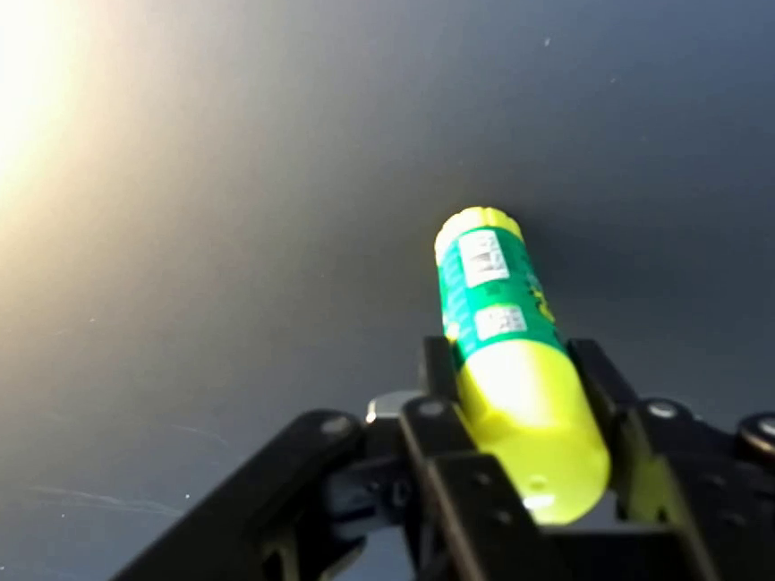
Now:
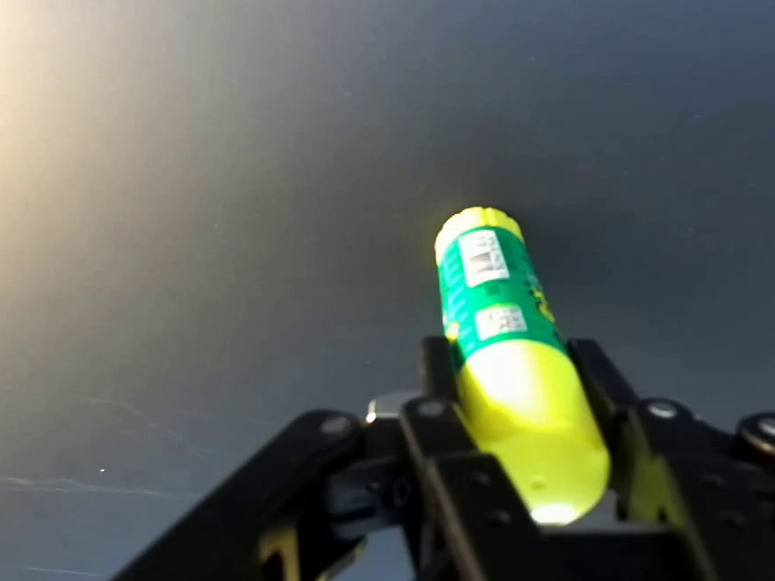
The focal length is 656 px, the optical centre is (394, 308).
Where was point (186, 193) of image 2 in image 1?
[297, 242]
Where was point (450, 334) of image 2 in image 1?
moved
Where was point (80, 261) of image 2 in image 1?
[191, 299]
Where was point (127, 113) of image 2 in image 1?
[250, 166]
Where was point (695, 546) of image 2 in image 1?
on the gripper
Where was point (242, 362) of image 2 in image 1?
[333, 402]
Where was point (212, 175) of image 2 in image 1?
[323, 226]
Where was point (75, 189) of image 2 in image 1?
[195, 232]
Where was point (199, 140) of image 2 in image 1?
[314, 193]
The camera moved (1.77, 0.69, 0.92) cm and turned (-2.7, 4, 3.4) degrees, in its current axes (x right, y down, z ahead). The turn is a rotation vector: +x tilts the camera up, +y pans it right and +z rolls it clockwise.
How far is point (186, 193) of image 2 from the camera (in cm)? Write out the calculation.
Match in image 1: (297, 242)
Lens distortion: small
With the camera's turn undone = (297, 242) rotated by (2.7, -4, -3.4) degrees = (244, 217)
Disparity in x = 244 - 186 = 58 px
Pixels from centre = 244 - 394 = -150 px
Depth = (focal length * move right - pixels from centre * move ahead) / disparity = (656 * 1.77 - (-150) * 0.92) / 58 = (1161.12 - (-138)) / 58 = 1299.12 / 58 = 22.4 cm
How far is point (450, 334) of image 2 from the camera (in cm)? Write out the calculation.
Match in image 1: it moved, so can't triangulate
Depth by eye ≈ 17.1 cm
